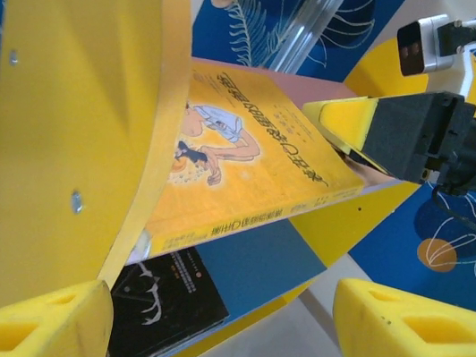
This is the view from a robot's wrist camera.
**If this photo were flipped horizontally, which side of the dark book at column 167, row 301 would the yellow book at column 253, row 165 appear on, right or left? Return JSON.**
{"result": "left"}

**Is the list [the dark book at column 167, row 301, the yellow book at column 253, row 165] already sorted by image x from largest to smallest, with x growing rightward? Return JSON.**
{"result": "no"}

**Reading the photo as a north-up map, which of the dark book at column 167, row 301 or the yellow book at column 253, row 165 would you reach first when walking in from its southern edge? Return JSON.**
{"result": "the dark book"}

